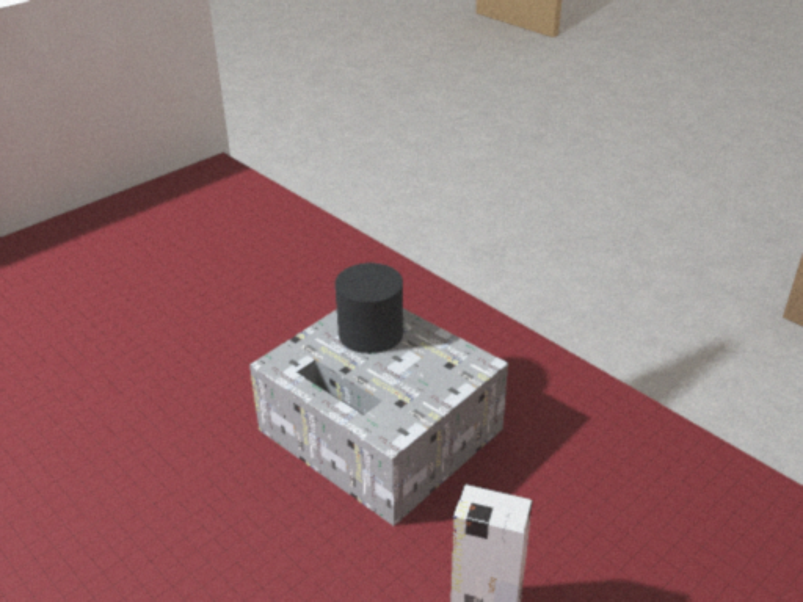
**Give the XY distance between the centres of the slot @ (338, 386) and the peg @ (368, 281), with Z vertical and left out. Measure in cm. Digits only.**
6.7

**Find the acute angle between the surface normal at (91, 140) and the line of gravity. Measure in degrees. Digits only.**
90

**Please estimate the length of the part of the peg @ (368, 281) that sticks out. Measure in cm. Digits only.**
5.0

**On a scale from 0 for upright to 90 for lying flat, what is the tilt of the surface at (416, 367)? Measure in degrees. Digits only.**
90

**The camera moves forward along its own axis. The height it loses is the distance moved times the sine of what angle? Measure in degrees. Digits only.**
36

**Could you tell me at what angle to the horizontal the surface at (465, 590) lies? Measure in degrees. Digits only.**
90

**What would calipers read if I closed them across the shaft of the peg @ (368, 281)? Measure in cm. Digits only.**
5.2

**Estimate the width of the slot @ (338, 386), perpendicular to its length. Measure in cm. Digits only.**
2.0

